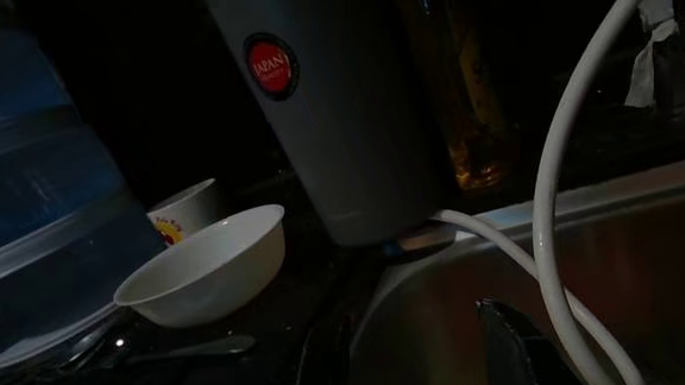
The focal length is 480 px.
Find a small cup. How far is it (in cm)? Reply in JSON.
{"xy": [190, 210], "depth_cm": 53.7}
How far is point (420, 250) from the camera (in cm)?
41.6
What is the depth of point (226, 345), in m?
0.346
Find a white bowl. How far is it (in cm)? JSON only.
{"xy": [203, 278], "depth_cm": 35.1}
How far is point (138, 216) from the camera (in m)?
0.575
